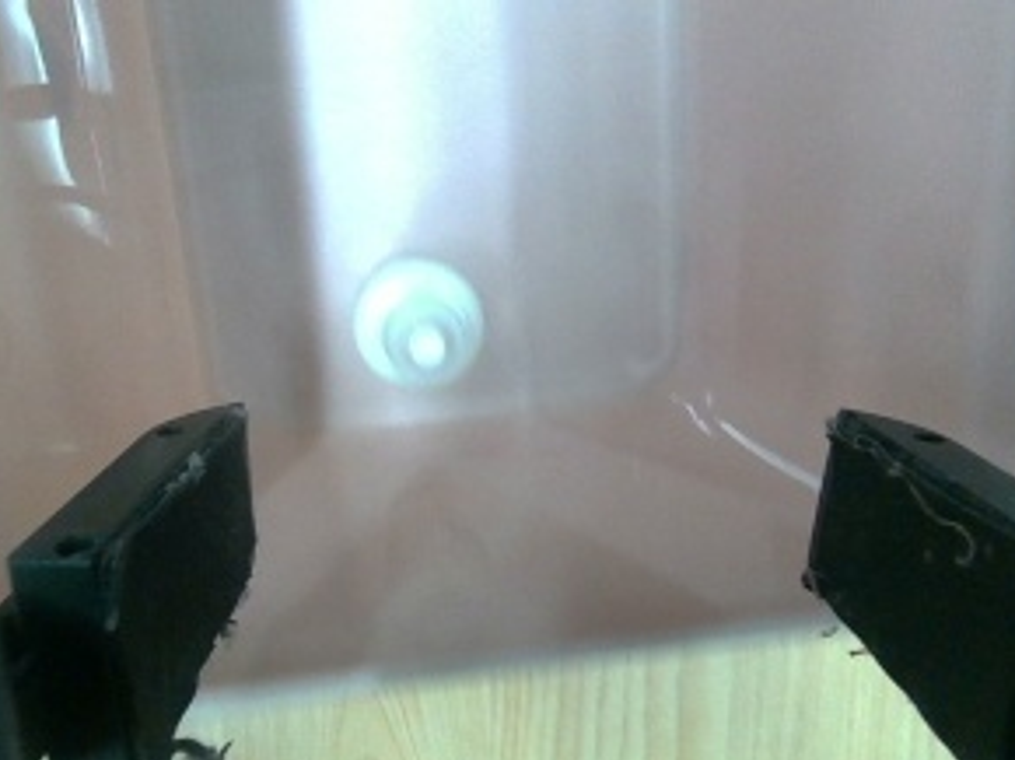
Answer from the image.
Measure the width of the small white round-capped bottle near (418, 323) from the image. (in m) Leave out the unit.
0.04

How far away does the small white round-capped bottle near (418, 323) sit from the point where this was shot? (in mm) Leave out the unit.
225

